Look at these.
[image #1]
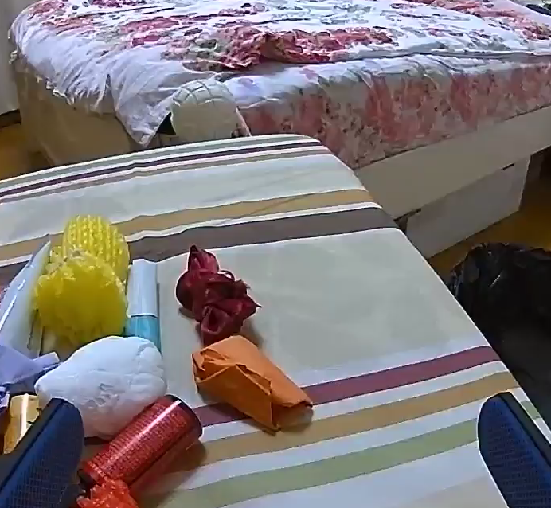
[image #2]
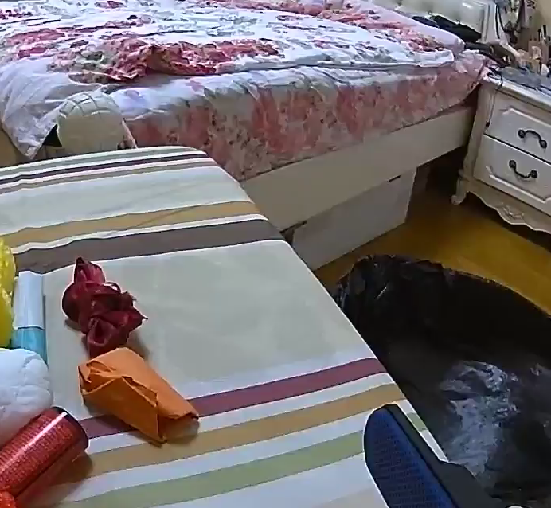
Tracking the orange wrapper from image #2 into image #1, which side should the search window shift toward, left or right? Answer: right
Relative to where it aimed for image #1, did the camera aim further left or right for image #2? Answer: right
